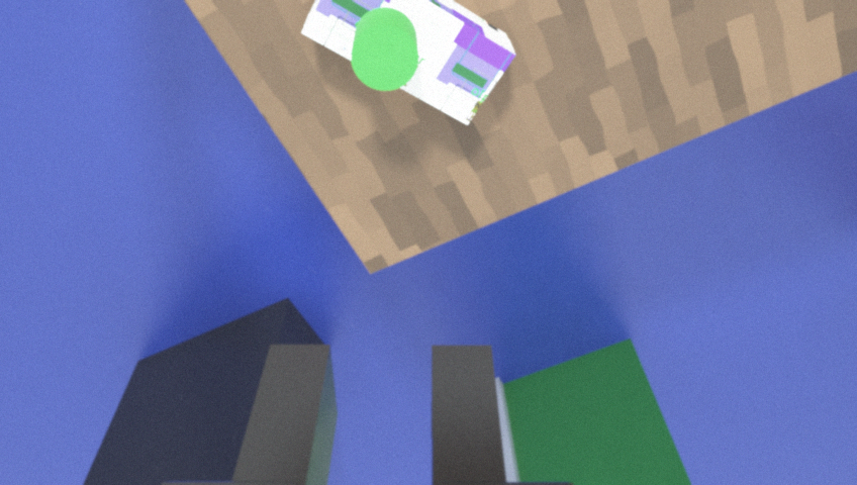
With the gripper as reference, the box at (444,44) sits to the right.
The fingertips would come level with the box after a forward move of 34 cm.
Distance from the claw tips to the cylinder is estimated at 30 cm.
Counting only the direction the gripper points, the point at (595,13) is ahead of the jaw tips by 39 cm.
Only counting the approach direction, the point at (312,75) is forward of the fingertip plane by 38 cm.
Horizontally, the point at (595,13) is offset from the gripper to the right.
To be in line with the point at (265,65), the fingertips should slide 11 cm left.
